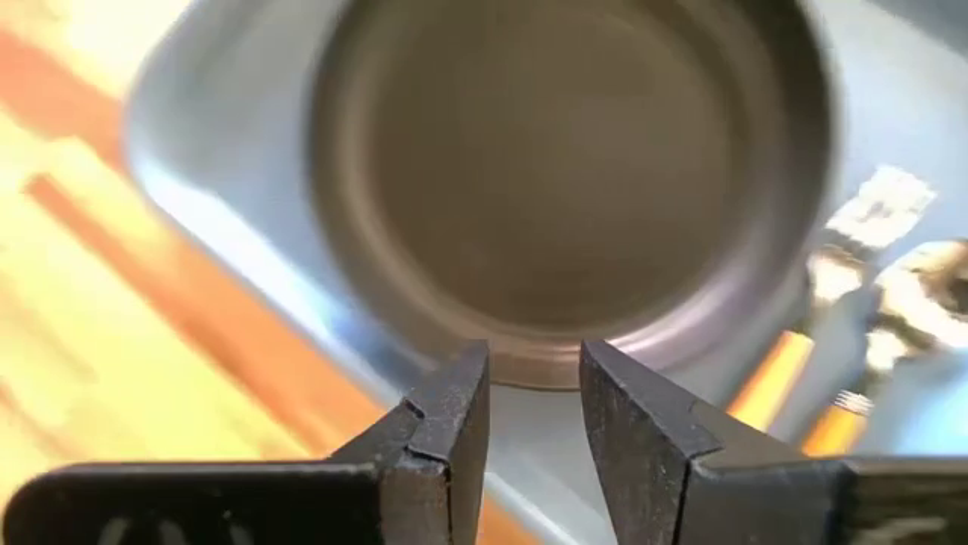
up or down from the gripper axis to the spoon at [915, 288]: Down.
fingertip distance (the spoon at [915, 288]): 23.1 centimetres.
